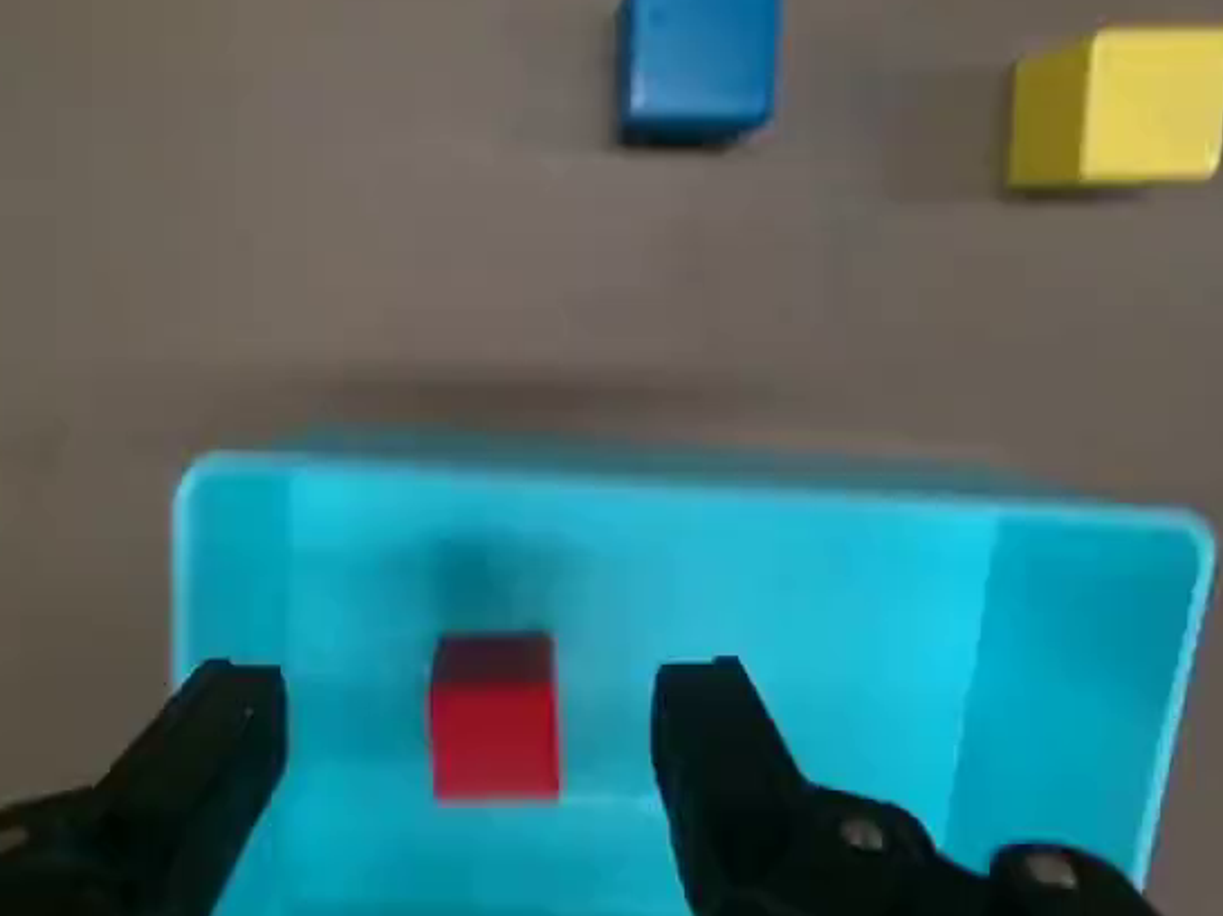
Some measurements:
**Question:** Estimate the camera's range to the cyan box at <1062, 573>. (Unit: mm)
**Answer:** 329 mm

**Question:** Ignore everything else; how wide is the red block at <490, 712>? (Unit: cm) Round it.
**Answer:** 5 cm

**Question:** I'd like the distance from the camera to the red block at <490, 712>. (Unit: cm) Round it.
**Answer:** 32 cm

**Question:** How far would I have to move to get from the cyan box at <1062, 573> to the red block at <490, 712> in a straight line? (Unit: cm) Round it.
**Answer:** 22 cm

